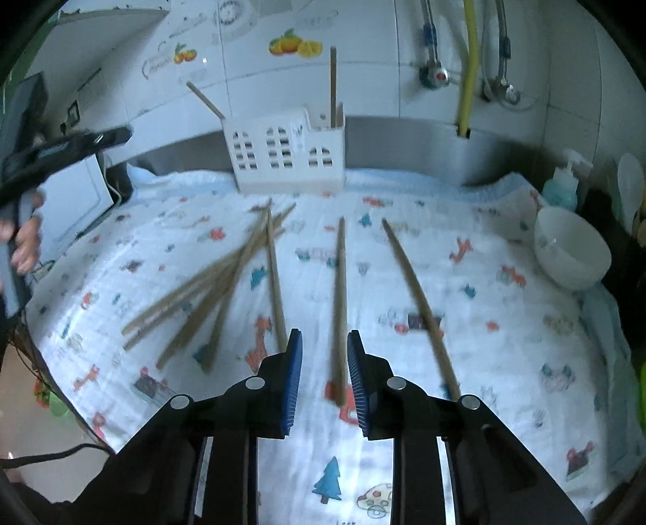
What is the distance between the camera and the spot at (x=123, y=217)? Use millimetres. Answer in JSON.
Answer:
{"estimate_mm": 431}
What is the distance between the camera and the spot at (x=275, y=311)? Use millimetres. Answer in JSON.
Answer:
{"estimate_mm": 217}
What is the distance between the camera and the spot at (x=342, y=450)? Use millimetres. Answer in JSON.
Answer:
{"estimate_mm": 129}
What is the distance between the camera and the spot at (x=433, y=248)? Use millimetres. Answer in JSON.
Answer:
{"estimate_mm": 266}
What is the distance between the camera and the spot at (x=128, y=220)? Use millimetres. Answer in JSON.
Answer:
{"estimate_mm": 414}
What is the distance between the camera and the spot at (x=389, y=291)? Use millimetres. Answer in JSON.
Answer:
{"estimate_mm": 226}
